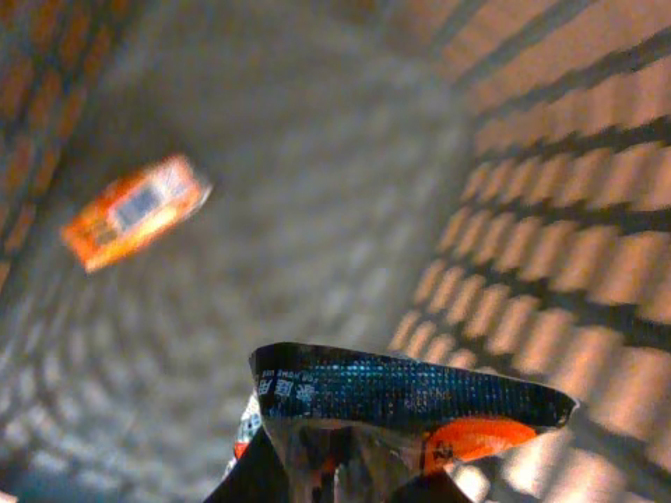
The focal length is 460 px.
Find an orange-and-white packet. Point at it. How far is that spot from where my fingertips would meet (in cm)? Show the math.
Where the fingertips would meet: at (338, 413), depth: about 9.5 cm
Orange-and-white packet: at (147, 201), depth: about 23.8 cm
Ahead = object depth - fingertip depth = 23.8 - 9.5 = 14.3 cm
Right of the fingertips: about -10.2 cm
Down from the fingertips: about -6.0 cm
Total distance = sqrt(ahead^2 + right^2 + down^2) = sqrt(14.3^2 + (-10.2)^2 + (-6.0)^2) = 18.6 cm
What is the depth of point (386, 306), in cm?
30.3
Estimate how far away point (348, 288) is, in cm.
30.4
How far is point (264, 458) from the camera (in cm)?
6.6
